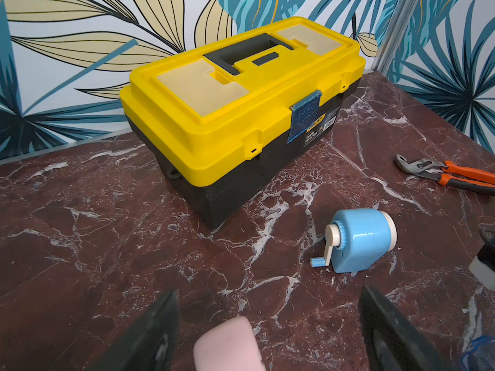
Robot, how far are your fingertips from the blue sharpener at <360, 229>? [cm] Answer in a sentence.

From the fingertips, the distance to the blue sharpener at <360, 229> comes to 22.0 centimetres.

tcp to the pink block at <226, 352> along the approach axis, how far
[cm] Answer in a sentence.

Measured along the approach axis, the fingertips are short of the pink block at <226, 352> by 5.1 centimetres.

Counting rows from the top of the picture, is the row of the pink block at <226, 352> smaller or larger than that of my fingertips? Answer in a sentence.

The row number is larger for the pink block at <226, 352>.

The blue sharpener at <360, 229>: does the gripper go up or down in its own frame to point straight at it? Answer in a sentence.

In the gripper frame, pointing straight at the blue sharpener at <360, 229> requires the gripper to move down.

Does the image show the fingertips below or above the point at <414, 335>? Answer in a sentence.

In the image, the fingertips are above the point at <414, 335>.

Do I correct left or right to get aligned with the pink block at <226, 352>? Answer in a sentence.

To reach the pink block at <226, 352>, the hand has to go left.

